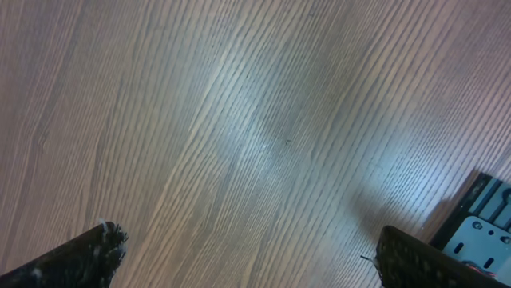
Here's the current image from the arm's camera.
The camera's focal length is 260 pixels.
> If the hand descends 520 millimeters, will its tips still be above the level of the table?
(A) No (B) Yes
A
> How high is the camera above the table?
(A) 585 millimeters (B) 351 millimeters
B
